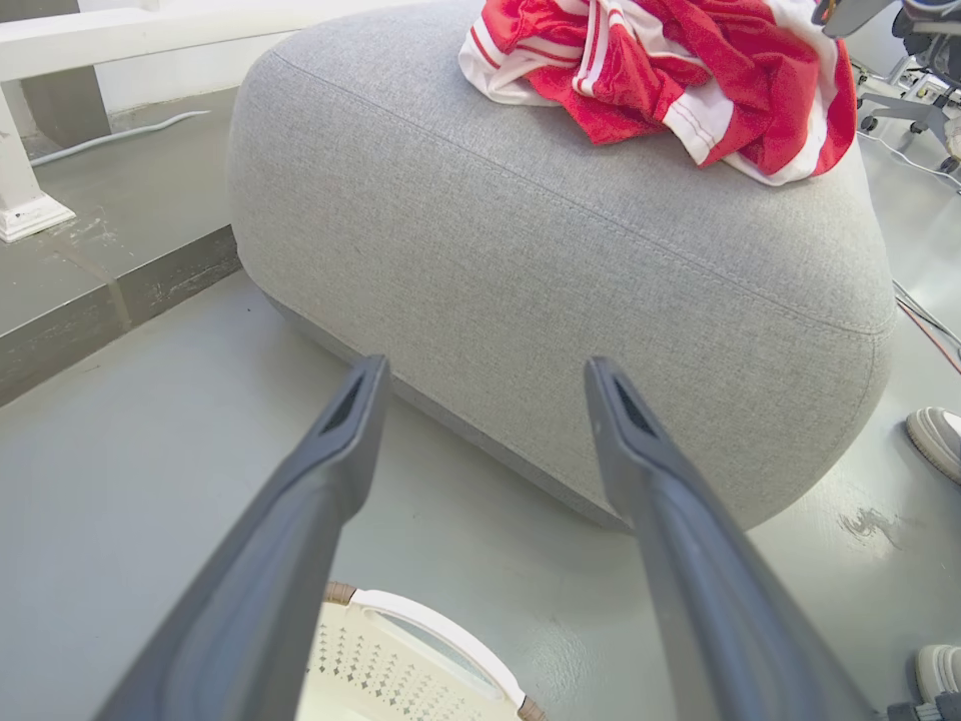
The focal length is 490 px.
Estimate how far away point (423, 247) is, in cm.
34.8
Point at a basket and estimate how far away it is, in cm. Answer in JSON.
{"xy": [404, 667], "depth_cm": 30.9}
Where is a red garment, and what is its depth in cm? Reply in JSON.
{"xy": [725, 71], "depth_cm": 31.6}
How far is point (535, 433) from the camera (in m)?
0.391
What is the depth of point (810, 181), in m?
0.356
